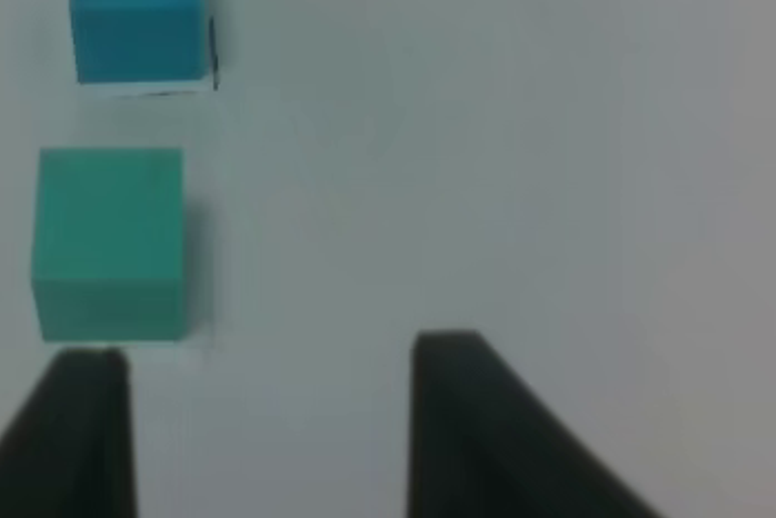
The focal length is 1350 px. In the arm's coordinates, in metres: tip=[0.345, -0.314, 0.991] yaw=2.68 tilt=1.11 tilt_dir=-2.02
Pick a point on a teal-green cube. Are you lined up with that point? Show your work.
Teal-green cube: pixel (110, 243)
Spot straight below the gripper: below the image
Error right in the image ≈ -0.027 m
Error up in the image ≈ 0.145 m
Image right, in the arm's axes = (cos(yaw), sin(yaw)) = (cos(2.68), sin(2.68)) = (-0.895, 0.445)
Image up, in the arm's axes = (-sin(yaw), cos(yaw)) = (-0.445, -0.895)
Move = error right × image right + error up × image up = -0.027 × (-0.895, 0.445) + 0.145 × (-0.445, -0.895) = (-0.040, -0.142) m
Goal = tip + move = (0.345, -0.314) + (-0.040, -0.142) = (0.305, -0.456) m
Distance to move = √((-0.040)² + (-0.142)²) = 0.148 m
Lined up (within 0.02 m)? 0.148 ≥ 0.02, so no
